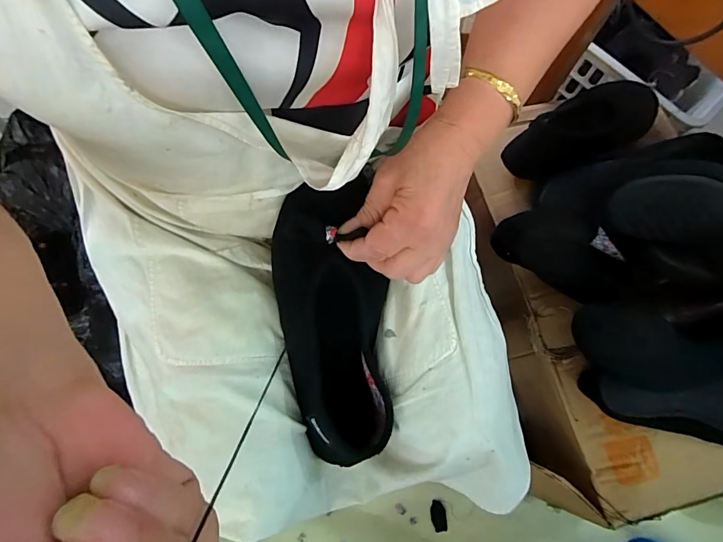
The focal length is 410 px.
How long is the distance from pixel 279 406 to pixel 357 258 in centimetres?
14.1

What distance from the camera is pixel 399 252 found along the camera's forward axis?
0.30m

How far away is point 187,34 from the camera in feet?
0.60

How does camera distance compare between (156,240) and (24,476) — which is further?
(156,240)

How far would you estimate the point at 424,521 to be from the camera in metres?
0.70

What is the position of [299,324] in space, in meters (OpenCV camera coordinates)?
(-0.053, 0.046, 0.347)

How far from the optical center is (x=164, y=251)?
350mm

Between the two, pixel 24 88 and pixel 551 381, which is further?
pixel 551 381

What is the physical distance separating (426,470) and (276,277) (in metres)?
0.21

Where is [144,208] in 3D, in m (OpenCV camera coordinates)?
(-0.186, -0.054, 0.348)

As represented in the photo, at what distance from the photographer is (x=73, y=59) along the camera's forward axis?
162mm

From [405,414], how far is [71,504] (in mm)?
267

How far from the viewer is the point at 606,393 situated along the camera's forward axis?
419 mm

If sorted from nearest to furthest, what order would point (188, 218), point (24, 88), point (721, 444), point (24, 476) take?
point (24, 476) < point (24, 88) < point (188, 218) < point (721, 444)

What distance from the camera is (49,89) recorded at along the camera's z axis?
0.17 metres

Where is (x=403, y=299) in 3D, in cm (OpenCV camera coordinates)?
(3.6, 2.5, 35.2)

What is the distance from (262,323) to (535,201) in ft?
1.29

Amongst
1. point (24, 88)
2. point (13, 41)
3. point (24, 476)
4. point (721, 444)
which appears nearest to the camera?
point (24, 476)

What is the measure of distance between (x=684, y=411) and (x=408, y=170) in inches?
16.10

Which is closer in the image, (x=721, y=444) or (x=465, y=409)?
(x=465, y=409)

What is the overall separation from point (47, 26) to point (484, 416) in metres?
0.35

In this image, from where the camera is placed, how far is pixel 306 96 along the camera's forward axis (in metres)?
0.23

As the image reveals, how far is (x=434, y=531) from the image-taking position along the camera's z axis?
0.70m
